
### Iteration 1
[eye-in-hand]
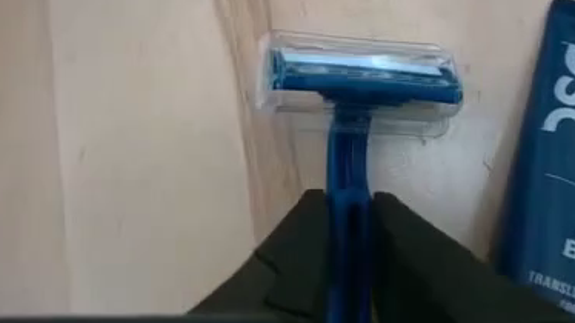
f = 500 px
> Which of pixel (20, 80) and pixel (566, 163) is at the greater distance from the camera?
pixel (20, 80)

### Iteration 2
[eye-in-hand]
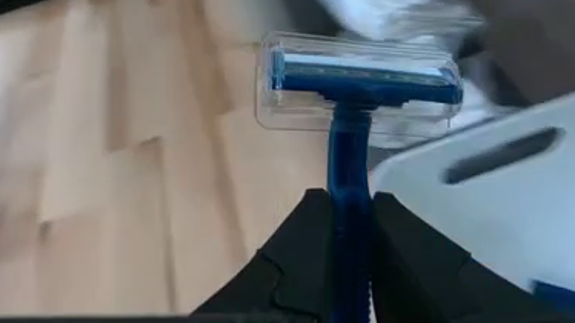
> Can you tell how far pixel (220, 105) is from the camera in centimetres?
37.2
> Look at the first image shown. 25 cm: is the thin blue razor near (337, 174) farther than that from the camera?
No
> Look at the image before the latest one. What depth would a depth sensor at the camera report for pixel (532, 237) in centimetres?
9.0
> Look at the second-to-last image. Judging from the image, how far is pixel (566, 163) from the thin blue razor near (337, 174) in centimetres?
4.4
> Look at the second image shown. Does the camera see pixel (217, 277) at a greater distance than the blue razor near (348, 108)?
Yes
